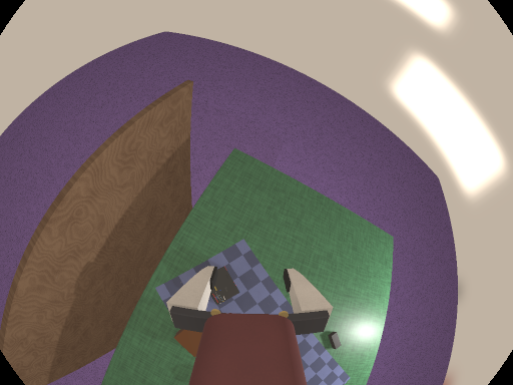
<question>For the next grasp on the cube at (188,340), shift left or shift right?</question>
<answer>For the cube at (188,340), it's left.</answer>
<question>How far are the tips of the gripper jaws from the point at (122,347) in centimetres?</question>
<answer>The fingertips are 41.8cm from the point at (122,347).</answer>
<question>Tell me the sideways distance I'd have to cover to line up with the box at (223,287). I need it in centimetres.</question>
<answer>Maybe 6.2cm to the left.</answer>
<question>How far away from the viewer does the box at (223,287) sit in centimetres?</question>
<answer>Estimated at 35.8cm.</answer>
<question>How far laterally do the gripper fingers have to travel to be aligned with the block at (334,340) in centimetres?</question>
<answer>Best guess: 21.2cm to the right.</answer>
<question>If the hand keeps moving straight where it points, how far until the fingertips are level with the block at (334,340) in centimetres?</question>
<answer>Something like 15.6cm.</answer>
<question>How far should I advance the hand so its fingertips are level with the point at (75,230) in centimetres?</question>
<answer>Roughly 12.2cm.</answer>
